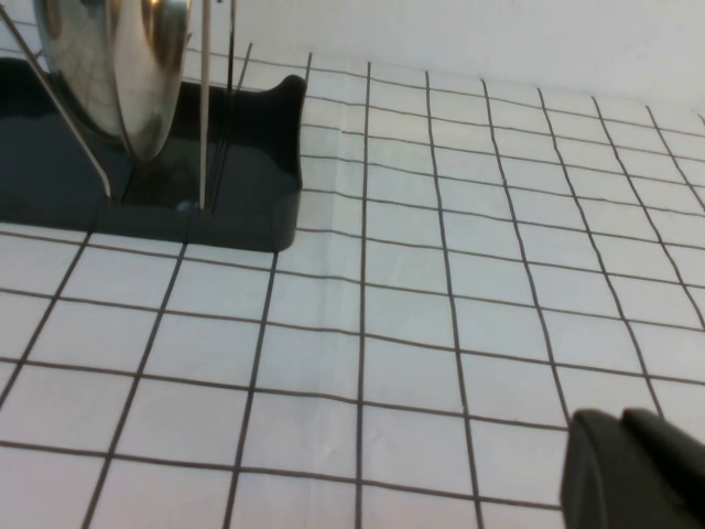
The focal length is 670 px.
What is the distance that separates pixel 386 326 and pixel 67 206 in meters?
0.177

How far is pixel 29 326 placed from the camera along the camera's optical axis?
0.303m

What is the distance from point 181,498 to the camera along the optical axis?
0.256 metres

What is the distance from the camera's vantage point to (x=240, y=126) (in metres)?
0.444

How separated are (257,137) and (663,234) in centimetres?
27.5

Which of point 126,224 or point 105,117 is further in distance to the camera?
point 126,224

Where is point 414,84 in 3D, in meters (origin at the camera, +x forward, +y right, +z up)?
(0.541, 0.052, 0.157)

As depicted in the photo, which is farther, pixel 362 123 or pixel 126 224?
pixel 362 123

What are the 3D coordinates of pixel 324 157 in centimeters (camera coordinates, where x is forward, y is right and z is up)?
(44.5, -1.8, 8.2)

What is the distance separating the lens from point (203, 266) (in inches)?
13.76

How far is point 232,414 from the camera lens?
0.286m

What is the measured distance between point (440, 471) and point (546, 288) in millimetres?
145

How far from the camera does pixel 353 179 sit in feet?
1.417

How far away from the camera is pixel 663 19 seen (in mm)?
541

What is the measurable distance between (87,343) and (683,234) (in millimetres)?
373

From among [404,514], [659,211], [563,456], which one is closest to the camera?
[404,514]

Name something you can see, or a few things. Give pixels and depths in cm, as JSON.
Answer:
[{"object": "rack", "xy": [153, 177], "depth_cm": 39.8}]

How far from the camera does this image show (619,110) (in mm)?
565
